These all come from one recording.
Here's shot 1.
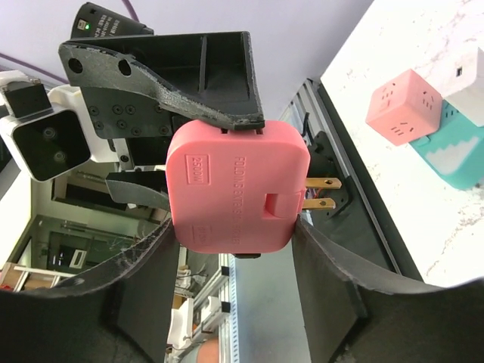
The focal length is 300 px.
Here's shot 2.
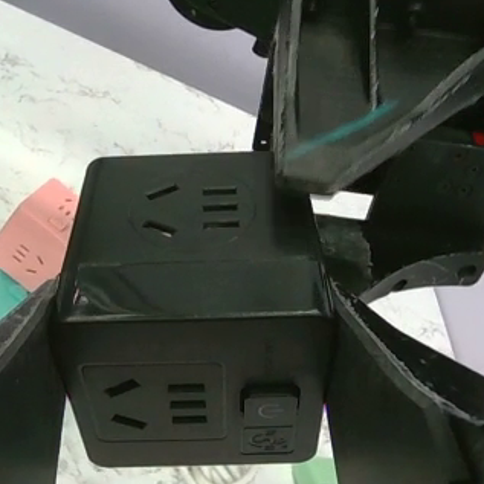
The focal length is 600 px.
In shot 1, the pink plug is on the right.
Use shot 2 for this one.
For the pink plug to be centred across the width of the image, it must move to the right.
